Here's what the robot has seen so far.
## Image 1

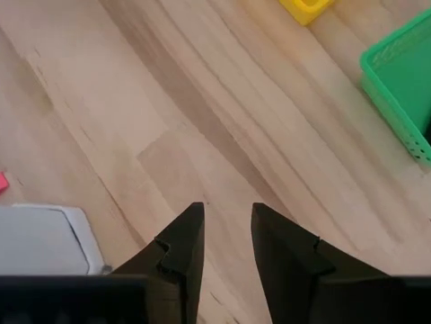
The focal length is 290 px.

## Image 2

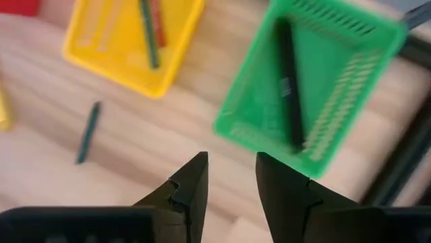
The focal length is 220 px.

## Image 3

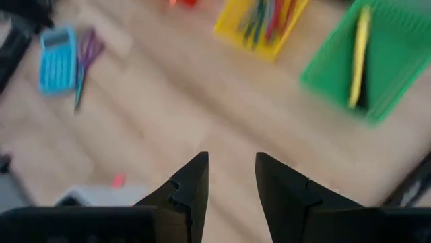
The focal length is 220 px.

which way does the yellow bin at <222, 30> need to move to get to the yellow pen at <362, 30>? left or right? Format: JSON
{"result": "right"}
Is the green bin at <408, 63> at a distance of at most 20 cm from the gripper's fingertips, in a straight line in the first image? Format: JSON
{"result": false}
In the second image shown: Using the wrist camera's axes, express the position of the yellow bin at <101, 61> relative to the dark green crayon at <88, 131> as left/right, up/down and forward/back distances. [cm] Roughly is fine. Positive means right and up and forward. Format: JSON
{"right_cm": 4, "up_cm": 8, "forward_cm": -4}
